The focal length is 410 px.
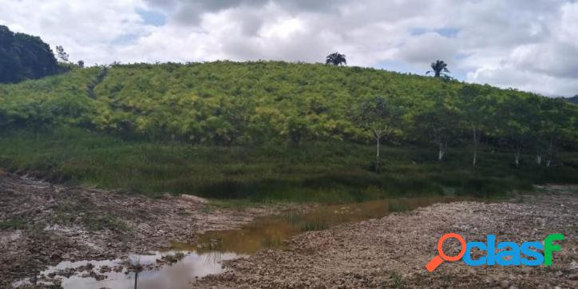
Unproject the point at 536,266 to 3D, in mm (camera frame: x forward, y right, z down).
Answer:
(8492, 5148, 2537)

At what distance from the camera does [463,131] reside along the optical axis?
36531mm

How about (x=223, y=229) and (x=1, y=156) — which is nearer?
(x=223, y=229)

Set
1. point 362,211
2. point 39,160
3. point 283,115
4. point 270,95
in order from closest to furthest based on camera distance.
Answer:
point 362,211 → point 39,160 → point 283,115 → point 270,95

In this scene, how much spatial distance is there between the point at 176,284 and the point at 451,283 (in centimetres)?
571

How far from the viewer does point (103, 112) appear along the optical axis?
34781mm

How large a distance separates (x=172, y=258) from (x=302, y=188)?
11.4 m

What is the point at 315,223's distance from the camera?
14859 mm

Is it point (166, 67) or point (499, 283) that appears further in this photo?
point (166, 67)

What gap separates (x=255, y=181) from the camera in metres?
21.3

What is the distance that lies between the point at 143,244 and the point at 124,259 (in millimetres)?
1438

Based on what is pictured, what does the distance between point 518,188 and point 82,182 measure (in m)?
24.4

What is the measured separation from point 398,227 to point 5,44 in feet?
167

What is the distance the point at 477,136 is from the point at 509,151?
225 inches

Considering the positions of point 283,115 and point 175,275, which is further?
point 283,115

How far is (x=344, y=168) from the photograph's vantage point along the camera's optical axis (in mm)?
26250

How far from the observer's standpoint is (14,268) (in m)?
8.85

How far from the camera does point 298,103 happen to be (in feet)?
138

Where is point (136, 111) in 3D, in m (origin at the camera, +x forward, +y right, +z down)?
(36.81, -13.74, -2.99)

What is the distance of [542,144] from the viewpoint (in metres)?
34.5

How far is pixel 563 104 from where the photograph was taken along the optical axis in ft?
156

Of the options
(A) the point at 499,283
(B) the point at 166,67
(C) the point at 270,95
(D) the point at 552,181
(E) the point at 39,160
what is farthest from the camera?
(B) the point at 166,67

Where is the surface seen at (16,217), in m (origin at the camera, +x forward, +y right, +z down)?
(12.37, -8.27, 2.22)
